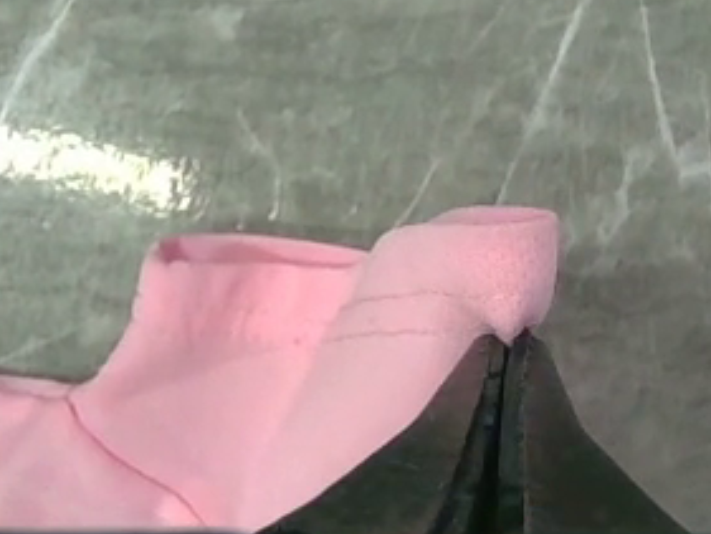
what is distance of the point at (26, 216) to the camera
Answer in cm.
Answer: 25.3 centimetres
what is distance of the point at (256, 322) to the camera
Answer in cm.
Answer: 24.6 centimetres
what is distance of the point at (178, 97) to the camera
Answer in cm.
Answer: 25.0 centimetres
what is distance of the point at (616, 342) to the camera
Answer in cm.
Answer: 24.4 centimetres
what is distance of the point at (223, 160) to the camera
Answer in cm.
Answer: 24.9 centimetres
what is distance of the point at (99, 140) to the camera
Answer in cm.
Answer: 25.1 centimetres
